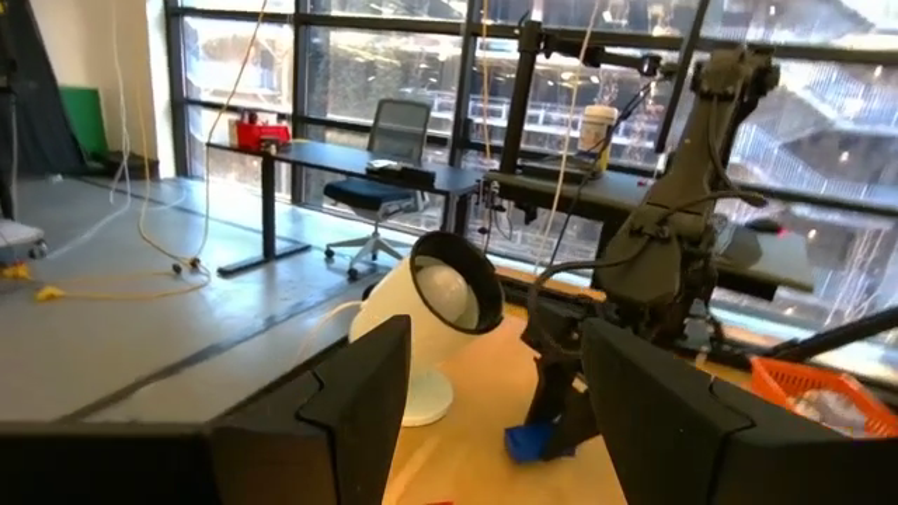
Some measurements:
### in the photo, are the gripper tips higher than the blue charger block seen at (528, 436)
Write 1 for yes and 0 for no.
1.

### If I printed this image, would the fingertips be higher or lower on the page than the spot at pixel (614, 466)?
Higher.

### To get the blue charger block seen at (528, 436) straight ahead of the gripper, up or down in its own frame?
Down.

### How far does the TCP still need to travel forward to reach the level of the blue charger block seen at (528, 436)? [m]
0.254 m forward.

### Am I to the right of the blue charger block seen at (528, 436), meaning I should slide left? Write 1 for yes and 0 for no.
0

